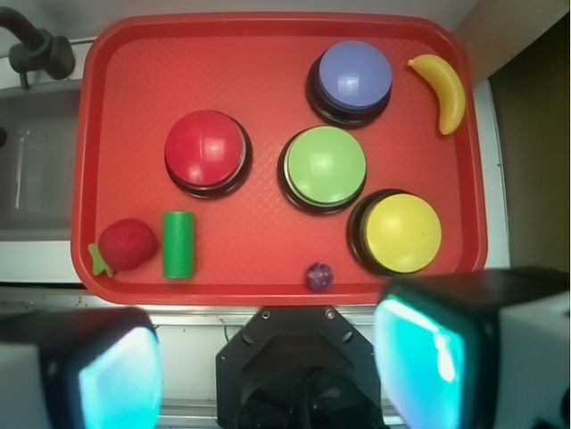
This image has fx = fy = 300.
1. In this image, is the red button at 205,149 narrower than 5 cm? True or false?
false
